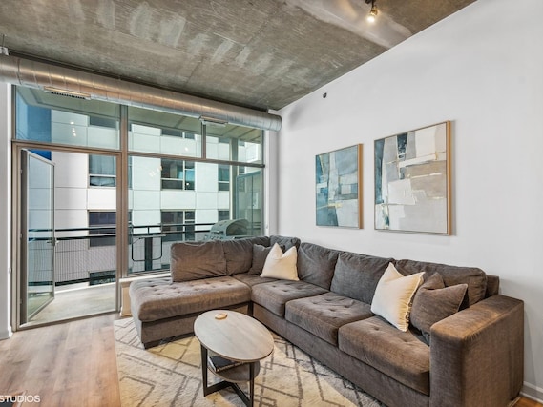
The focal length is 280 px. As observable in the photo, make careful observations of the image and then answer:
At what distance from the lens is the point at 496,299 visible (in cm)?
207

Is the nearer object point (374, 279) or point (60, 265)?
point (374, 279)

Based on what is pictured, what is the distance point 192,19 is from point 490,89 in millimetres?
2524

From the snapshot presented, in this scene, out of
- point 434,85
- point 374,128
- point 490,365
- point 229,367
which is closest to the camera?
point 490,365

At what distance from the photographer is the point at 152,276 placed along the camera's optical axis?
3847 mm

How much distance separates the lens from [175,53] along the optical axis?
2.97 meters

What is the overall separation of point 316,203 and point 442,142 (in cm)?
180

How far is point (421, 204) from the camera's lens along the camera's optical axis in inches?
105

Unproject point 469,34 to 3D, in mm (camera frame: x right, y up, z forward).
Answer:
(1645, 1402, 2357)

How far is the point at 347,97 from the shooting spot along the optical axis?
351 centimetres

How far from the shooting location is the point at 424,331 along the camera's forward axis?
6.58ft

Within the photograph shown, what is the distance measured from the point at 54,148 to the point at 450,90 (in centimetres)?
426

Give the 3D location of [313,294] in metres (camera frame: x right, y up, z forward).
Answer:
(0.44, -0.96, 2.98)

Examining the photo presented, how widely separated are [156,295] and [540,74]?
12.0 feet

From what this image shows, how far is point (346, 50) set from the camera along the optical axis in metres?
2.96

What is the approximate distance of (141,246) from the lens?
3.95m

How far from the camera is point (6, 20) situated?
7.94 ft

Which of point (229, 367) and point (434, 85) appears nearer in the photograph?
point (229, 367)

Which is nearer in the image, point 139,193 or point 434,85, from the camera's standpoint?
point 434,85

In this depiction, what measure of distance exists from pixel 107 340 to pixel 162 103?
2749mm

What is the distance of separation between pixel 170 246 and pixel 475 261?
3413mm

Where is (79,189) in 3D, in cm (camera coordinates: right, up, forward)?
(-321, 24, 464)

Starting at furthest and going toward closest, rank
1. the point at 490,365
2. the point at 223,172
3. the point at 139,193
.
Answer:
1. the point at 223,172
2. the point at 139,193
3. the point at 490,365
